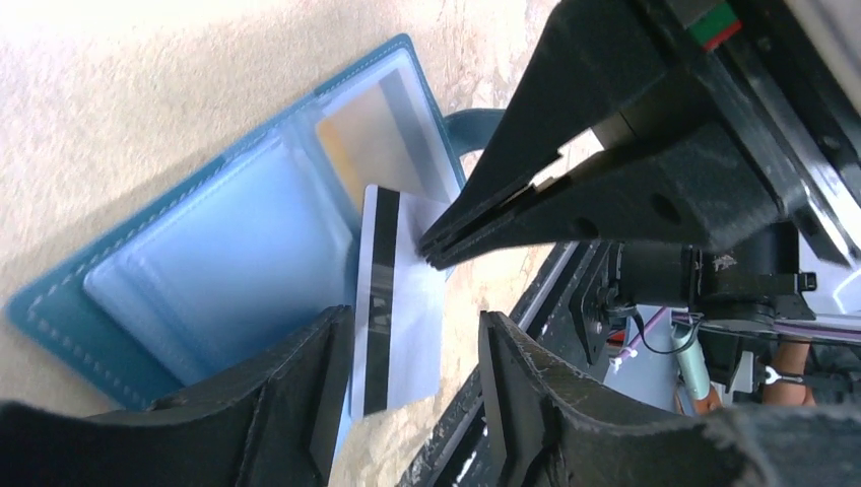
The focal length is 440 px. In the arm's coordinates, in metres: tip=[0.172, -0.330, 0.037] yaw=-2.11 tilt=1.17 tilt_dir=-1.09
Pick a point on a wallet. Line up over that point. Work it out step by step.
Wallet: at (219, 269)
Going straight down, the gripper lands at: (367, 313)
Gap right in the image ≈ -0.059 m
Gap up in the image ≈ 0.016 m
Image right, in the arm's axes = (cos(yaw), sin(yaw)) = (cos(-2.11), sin(-2.11)) = (-0.513, -0.858)
Image up, in the arm's axes = (-sin(yaw), cos(yaw)) = (0.858, -0.513)
Move = gap right * image right + gap up * image up = -0.059 * (-0.513, -0.858) + 0.016 * (0.858, -0.513) = (0.044, 0.042) m
Goal = tip + move = (0.172, -0.330) + (0.044, 0.042) = (0.216, -0.288) m
Distance to move = sqrt(0.044^2 + 0.042^2) = 0.061 m
Lined up to begin with (within 0.02 m)? 0.061 >= 0.02, so no
